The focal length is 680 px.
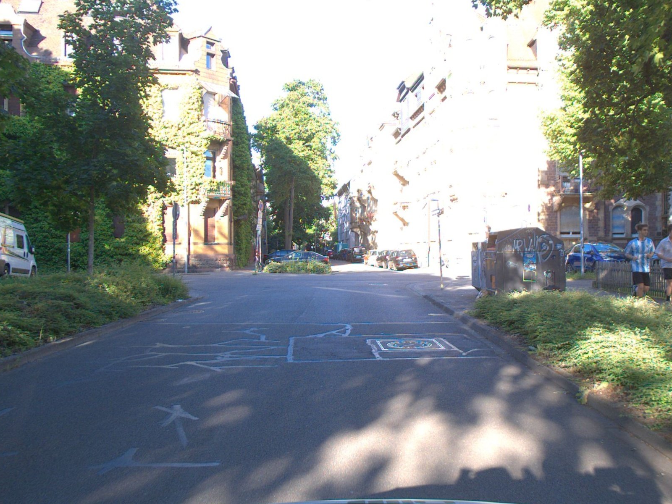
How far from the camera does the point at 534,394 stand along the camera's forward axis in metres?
7.13

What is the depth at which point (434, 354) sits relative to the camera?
9.95m

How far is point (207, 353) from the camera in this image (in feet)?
33.5

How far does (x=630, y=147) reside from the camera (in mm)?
10766

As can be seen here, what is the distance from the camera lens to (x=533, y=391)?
7.19 metres

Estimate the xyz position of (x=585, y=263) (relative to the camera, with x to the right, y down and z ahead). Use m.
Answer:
(11.18, 0.48, 29.93)

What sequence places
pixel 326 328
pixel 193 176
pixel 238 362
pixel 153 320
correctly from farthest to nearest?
pixel 193 176 > pixel 153 320 > pixel 326 328 > pixel 238 362

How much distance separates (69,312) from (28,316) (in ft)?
3.07

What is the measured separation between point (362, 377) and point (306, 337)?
3.65 meters

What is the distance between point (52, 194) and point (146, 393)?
448 inches

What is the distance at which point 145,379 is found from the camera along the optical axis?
8.28m

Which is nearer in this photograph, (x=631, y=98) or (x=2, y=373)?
(x=2, y=373)

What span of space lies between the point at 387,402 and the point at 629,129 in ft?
22.4

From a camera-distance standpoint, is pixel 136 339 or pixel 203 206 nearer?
pixel 136 339

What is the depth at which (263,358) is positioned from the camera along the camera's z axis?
9.60 meters

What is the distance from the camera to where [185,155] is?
40.3 meters

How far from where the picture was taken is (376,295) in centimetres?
2124

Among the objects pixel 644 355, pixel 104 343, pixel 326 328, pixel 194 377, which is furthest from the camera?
pixel 326 328

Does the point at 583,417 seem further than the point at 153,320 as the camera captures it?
No

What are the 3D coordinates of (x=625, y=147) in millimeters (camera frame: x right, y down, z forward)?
(4709, -1621, 10851)

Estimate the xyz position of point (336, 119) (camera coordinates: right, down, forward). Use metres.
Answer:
(0.08, -12.16, 65.14)

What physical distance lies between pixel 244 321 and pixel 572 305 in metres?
6.96

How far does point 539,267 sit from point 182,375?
9.62 metres
